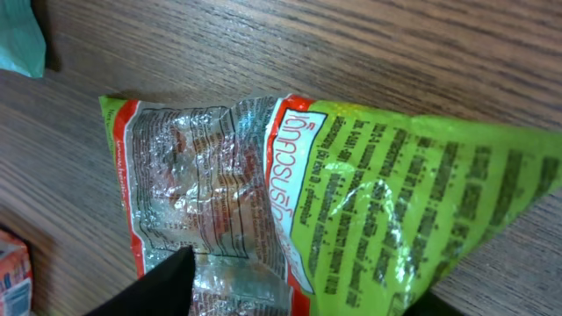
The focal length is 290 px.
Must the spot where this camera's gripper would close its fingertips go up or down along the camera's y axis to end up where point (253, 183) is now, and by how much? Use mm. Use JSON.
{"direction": "up", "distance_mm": 26}

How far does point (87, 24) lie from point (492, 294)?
0.615 ft

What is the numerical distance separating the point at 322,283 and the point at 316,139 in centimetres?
3.8

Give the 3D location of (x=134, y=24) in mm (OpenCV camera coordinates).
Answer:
(-58, -54, 115)

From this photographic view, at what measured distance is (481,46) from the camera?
78 millimetres

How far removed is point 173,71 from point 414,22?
0.087m

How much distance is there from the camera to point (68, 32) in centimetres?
12.7

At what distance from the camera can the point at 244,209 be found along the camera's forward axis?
0.096 metres

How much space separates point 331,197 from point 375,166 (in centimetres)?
1.2

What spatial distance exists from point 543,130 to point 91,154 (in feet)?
0.583

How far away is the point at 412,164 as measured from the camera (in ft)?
0.209

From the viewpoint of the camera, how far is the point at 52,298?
0.190 metres

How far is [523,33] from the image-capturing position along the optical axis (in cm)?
7.4

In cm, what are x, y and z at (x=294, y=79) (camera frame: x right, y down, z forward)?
(0.6, -2.7, 9.8)

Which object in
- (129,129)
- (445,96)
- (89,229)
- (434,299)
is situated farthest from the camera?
(89,229)

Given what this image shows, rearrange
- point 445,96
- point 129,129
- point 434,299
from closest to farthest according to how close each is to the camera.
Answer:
point 434,299, point 445,96, point 129,129

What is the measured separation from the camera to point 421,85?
85 mm

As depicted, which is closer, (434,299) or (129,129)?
(434,299)

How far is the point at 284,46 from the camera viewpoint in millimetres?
96

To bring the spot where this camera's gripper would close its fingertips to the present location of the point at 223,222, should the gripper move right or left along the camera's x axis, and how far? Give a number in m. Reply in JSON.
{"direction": "left", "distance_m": 0.019}

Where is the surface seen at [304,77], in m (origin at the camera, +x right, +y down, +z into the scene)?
(0.009, -0.027, 0.097)

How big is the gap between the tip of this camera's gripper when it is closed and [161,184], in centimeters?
5.3

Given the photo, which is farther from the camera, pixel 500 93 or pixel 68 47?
pixel 68 47

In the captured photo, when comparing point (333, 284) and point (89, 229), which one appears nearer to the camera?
point (333, 284)

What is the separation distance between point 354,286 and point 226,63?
8.4cm

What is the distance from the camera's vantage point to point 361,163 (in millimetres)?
67

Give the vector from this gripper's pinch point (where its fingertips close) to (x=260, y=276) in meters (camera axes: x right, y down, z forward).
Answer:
(-0.006, 0.007, 0.005)
